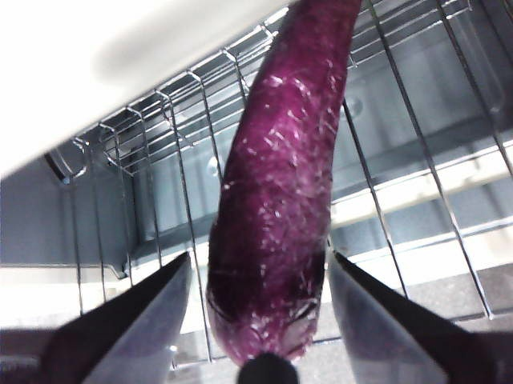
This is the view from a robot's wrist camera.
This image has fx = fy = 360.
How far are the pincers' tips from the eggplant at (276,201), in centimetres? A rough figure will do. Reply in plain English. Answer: From the fingertips, the distance to the eggplant at (276,201) comes to 4 centimetres.
